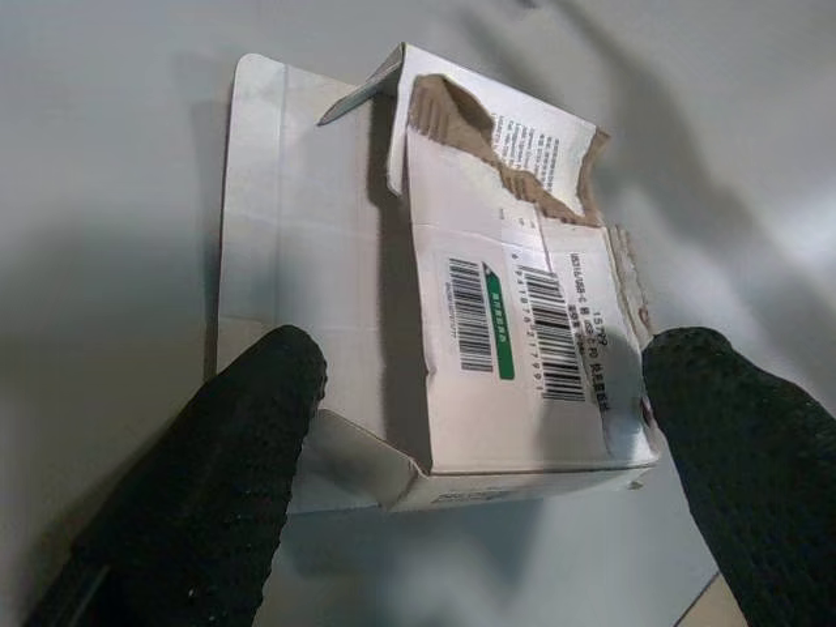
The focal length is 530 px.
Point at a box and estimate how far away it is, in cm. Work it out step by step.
Location: (379, 234)
Opposite edges: (414, 47), (444, 504)
Apparent size = sqrt((444 - 414)^2 + (504 - 47)^2) = 458 px
Real size ≈ 10.4 cm
Distance from the camera = focal length * real size / apparent size = 530 * 10.4 / 458 = 12.0 cm
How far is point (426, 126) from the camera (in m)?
0.123
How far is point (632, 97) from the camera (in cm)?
21.8
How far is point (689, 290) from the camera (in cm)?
18.6
